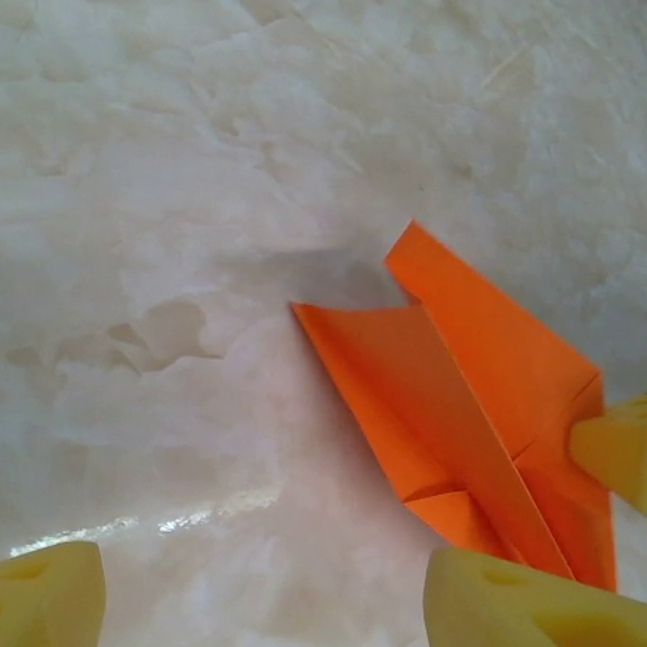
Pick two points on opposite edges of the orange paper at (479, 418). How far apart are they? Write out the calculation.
Real size ≈ 12.5 cm
Opposite edges: (350, 311), (612, 529)
Size in the image = √((612 - 350)² + (529 - 311)²) = 341 px
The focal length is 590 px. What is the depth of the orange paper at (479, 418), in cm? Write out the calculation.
Distance = focal length × real size / size in the image = 590 × 12.5 / 341 = 21.6 cm
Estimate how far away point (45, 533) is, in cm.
18.8
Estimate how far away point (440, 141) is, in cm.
33.7
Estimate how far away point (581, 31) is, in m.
0.456
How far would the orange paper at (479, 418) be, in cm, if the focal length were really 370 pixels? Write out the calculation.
Distance = focal length × real size / size in the image = 370 × 12.5 / 341 = 13.6 cm
